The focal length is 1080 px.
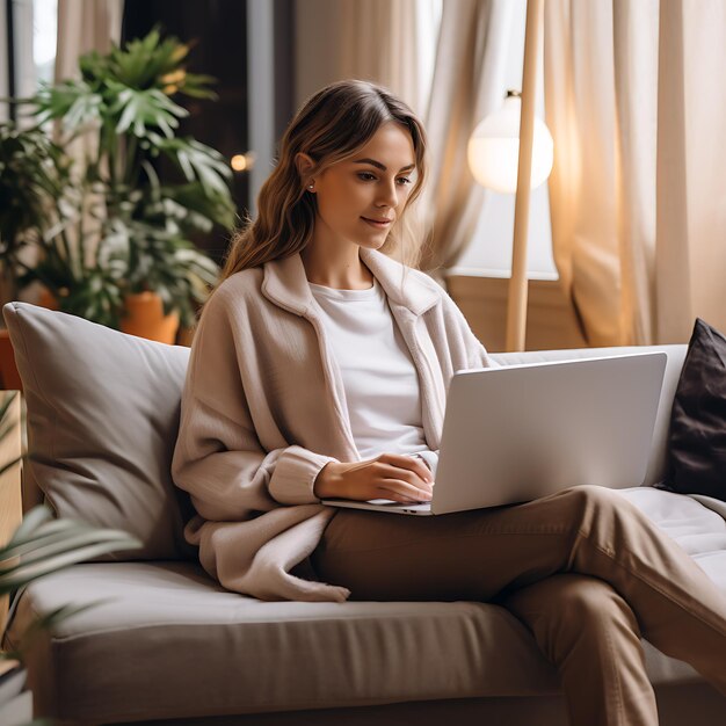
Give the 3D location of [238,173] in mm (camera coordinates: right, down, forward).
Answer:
(-627, -953, 5438)

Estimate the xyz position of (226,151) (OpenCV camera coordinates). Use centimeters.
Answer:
(-69, -107, 547)

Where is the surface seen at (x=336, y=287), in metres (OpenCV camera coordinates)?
(-0.05, -0.14, 1.99)

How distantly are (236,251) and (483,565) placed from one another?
77 centimetres

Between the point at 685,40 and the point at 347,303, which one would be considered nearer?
the point at 347,303

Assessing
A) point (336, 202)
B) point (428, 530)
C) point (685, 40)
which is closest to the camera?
point (428, 530)

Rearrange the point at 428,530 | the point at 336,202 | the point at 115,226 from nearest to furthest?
the point at 428,530 → the point at 336,202 → the point at 115,226

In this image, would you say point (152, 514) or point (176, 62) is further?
point (176, 62)

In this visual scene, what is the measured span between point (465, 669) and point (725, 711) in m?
0.51

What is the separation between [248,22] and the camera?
535 cm

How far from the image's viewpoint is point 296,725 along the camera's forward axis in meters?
1.54

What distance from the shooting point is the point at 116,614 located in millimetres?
1502

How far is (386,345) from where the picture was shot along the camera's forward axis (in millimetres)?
1963

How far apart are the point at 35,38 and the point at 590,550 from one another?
16.5 ft

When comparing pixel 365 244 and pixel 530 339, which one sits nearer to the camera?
pixel 365 244

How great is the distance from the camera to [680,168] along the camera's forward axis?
9.21 feet

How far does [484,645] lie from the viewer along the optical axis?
155 cm

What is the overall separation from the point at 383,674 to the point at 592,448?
471 millimetres

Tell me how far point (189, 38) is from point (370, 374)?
411 centimetres

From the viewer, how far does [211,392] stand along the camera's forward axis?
1797 millimetres

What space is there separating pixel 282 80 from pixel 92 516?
151 inches

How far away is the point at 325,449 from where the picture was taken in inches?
71.1

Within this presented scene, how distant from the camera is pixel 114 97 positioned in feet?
15.7
